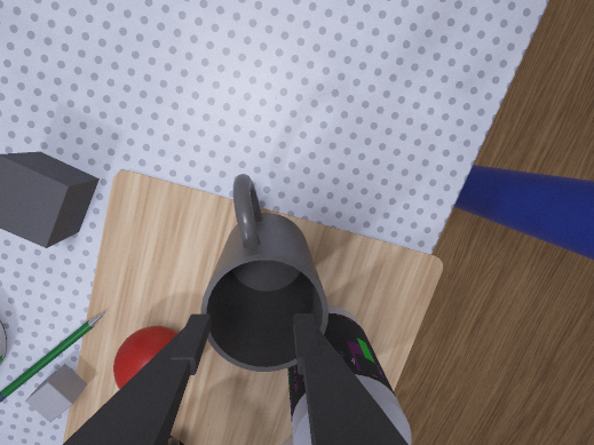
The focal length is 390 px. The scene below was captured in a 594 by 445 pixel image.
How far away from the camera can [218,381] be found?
1.074ft

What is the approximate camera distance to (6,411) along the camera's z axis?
32.3cm

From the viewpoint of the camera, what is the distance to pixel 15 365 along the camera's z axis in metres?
0.314

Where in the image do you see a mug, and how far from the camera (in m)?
(261, 287), 0.307 m

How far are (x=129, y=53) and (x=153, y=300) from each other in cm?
18.7

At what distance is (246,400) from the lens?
0.333m

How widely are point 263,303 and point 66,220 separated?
0.495 feet

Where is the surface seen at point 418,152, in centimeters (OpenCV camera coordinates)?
(9.2, -5.3, 29.9)

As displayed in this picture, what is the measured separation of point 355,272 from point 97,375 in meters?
0.235

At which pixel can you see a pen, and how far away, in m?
(46, 359), 0.305 m

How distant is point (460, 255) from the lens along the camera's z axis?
51.10 inches

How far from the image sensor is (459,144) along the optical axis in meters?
0.300

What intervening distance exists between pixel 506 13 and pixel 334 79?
127mm

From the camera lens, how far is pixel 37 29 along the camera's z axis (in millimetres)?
262

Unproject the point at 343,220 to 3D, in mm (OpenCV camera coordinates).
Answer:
(37, -2, 306)

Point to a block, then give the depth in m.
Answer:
(37, 197), 0.241 m

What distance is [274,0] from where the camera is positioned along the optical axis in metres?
0.269
